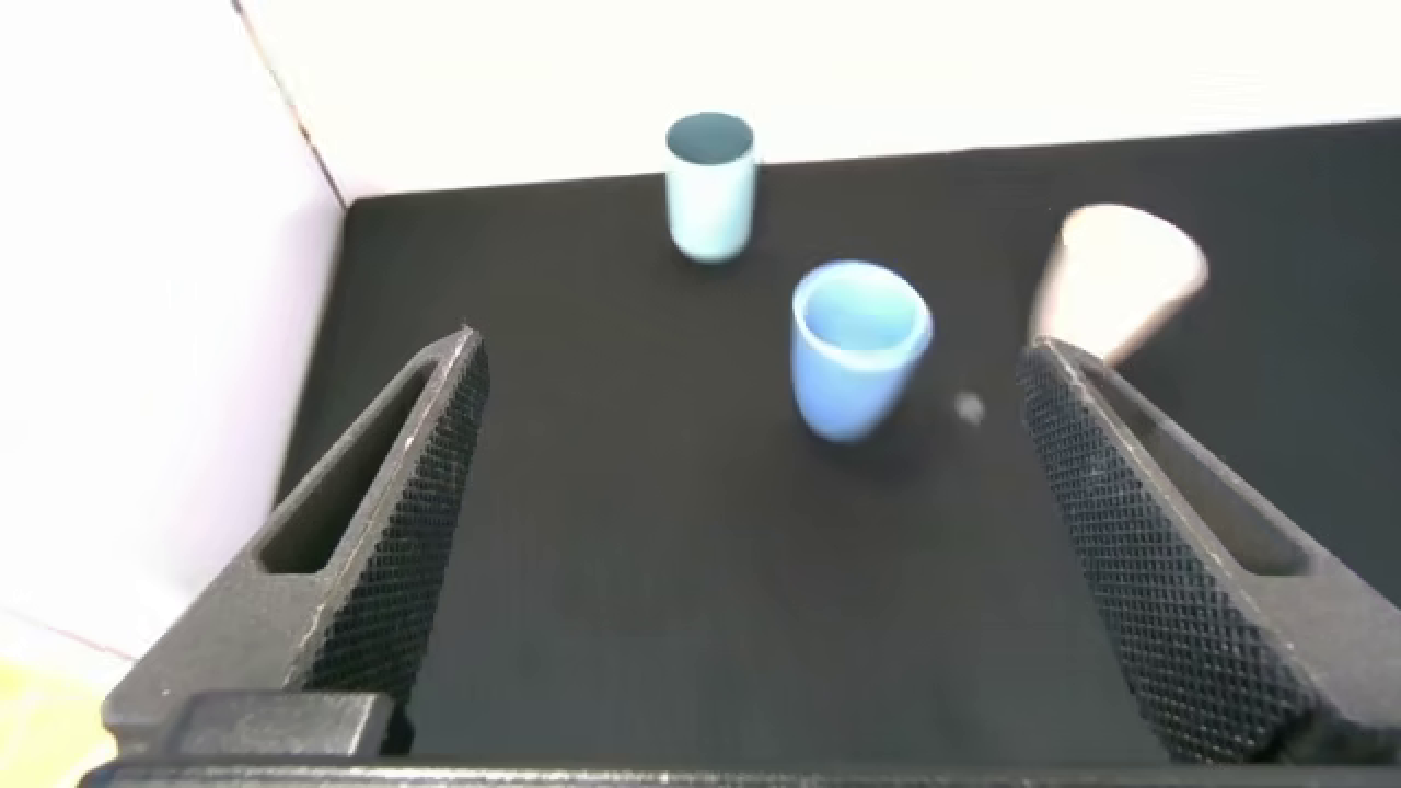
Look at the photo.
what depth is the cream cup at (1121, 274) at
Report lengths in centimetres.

Roughly 42.7 centimetres.

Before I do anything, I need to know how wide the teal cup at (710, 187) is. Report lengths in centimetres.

Roughly 6.7 centimetres.

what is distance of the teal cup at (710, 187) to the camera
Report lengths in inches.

Roughly 20.0 inches.

